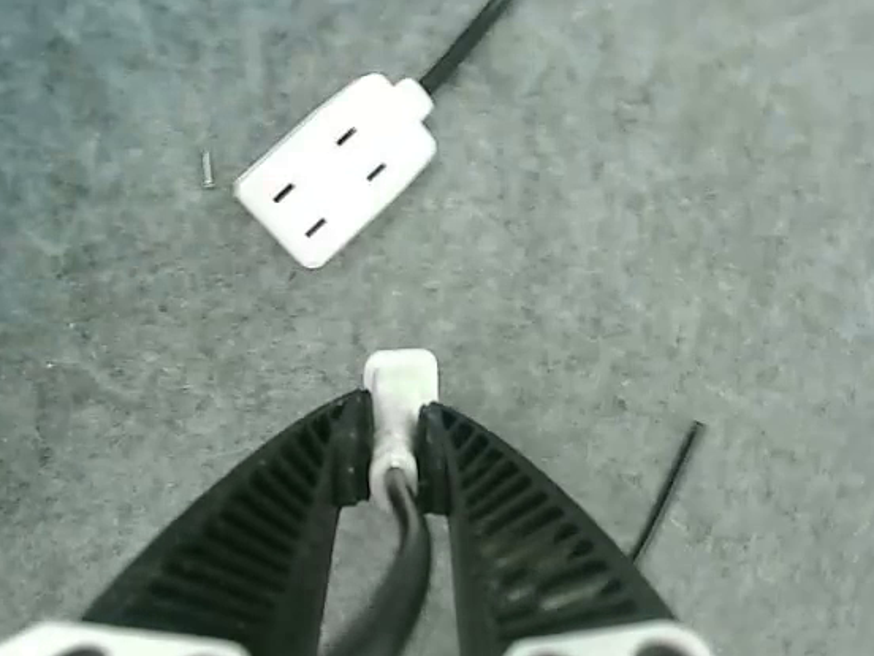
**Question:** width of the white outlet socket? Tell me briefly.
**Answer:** Just about 1.2 in.

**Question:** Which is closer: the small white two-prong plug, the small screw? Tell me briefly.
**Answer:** The small white two-prong plug, it seems.

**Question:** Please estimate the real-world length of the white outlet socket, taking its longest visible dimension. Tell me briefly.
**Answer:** Roughly 2.3 in.

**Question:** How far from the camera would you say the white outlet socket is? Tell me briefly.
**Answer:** Its depth is about 7.3 in.

